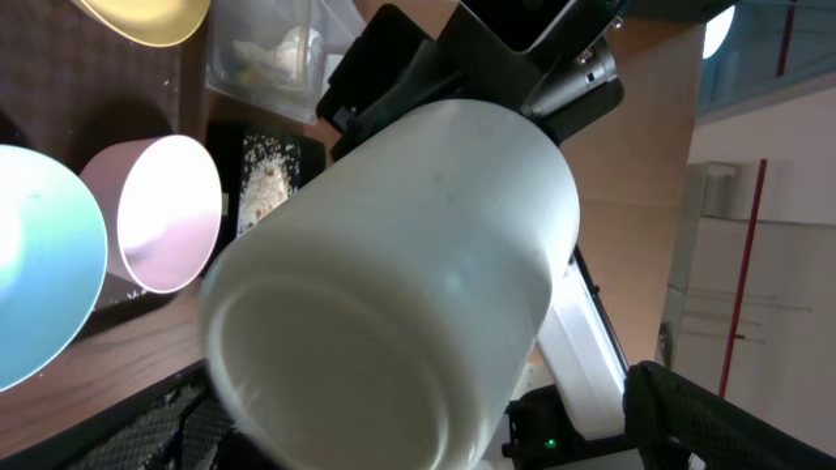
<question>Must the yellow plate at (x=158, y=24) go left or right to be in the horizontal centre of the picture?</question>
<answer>right</answer>
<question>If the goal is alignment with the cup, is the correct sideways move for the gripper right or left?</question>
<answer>left</answer>
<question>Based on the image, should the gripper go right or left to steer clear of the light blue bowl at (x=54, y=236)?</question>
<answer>right</answer>
